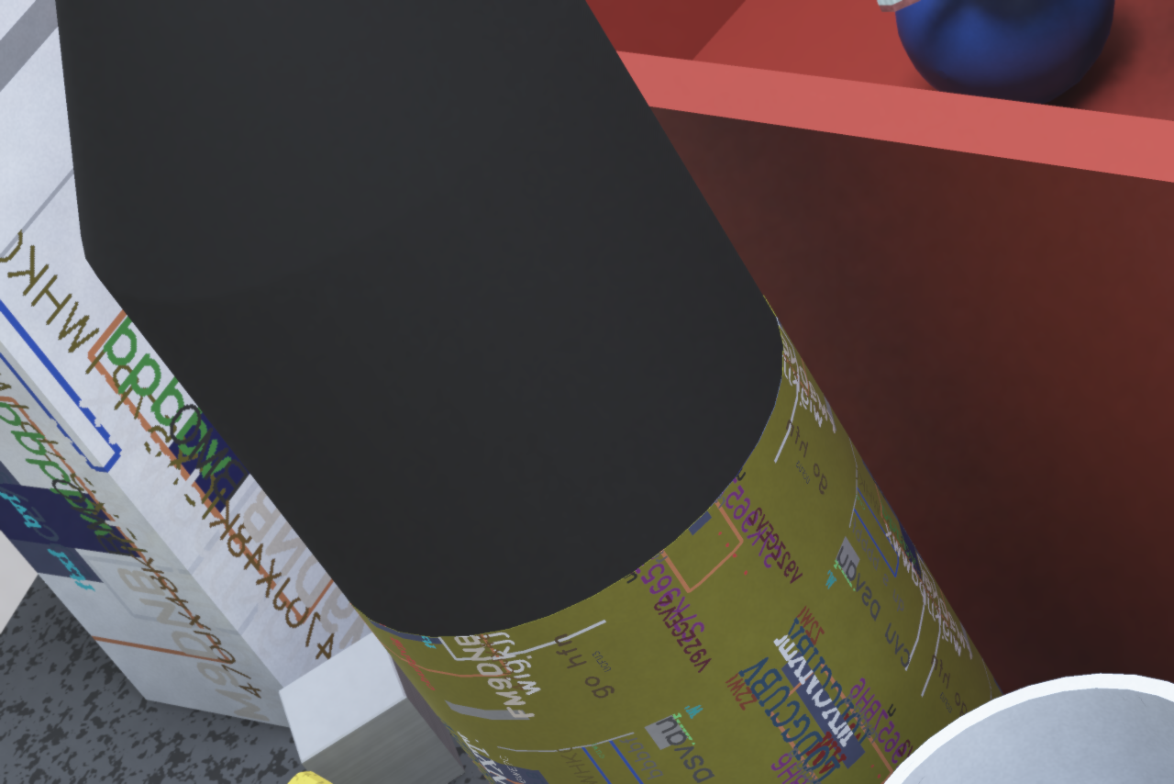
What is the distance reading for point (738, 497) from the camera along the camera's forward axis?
1.556 feet

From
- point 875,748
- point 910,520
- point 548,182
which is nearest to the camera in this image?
point 548,182

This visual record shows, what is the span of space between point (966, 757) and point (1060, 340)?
7.3 centimetres

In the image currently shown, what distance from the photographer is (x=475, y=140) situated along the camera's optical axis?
42.8 cm

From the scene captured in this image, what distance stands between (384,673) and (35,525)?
0.333 ft

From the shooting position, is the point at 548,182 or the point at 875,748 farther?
the point at 875,748

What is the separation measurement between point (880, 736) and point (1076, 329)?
0.254ft

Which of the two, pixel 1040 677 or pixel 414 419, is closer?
pixel 414 419

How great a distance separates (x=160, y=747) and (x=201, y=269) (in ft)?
1.16

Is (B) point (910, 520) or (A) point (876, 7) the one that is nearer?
(B) point (910, 520)

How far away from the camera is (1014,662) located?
2.022 ft

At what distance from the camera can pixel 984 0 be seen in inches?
29.13

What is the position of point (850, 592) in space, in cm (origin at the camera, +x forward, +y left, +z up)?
(49.7, -4.4, -3.4)

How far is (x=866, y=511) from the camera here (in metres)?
0.51

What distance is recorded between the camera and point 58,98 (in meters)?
0.67

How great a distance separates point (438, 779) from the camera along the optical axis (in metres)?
0.70

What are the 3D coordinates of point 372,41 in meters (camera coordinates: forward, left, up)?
(0.424, 0.031, 0.050)

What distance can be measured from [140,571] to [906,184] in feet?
0.92

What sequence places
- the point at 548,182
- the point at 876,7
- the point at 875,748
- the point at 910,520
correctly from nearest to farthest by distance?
the point at 548,182 → the point at 875,748 → the point at 910,520 → the point at 876,7

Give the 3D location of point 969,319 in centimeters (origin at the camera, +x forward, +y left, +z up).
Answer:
(52.0, -6.8, 1.3)

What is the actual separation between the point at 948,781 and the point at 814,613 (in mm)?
37

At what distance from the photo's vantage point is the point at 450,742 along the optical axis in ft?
2.31

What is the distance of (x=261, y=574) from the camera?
0.72m
